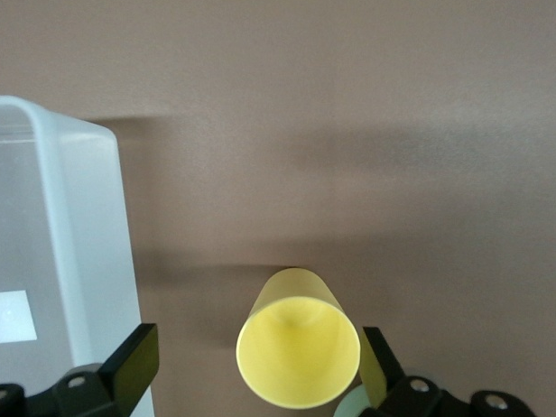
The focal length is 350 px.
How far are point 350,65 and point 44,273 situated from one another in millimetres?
297

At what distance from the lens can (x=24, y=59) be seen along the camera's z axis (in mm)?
261

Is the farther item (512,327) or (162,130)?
(512,327)

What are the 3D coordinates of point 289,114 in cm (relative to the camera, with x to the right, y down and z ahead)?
(0.9, -7.2, 26.8)

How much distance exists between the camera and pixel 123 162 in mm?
275

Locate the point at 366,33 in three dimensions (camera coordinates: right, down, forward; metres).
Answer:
(0.065, -0.129, 0.257)

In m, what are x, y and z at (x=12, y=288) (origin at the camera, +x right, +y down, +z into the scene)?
(-0.223, 0.067, 0.293)

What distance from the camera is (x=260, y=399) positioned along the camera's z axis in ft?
1.025

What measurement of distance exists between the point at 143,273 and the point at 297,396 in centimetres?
15.6

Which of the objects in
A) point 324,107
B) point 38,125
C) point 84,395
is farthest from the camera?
point 324,107

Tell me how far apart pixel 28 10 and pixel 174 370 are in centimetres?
30.4

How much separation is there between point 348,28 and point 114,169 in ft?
0.671

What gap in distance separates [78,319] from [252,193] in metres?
0.144

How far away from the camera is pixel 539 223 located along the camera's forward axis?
0.924 ft

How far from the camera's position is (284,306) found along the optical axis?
0.967 ft

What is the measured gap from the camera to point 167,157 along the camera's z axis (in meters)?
0.274

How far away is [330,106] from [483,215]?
15.2 centimetres

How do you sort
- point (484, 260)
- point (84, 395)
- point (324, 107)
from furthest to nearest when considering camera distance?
point (484, 260)
point (324, 107)
point (84, 395)

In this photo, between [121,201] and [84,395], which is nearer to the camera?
[84,395]

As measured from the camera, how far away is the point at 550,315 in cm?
29.6

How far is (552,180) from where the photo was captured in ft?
0.904

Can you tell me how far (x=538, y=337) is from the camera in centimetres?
29.9

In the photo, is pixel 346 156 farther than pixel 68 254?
Yes
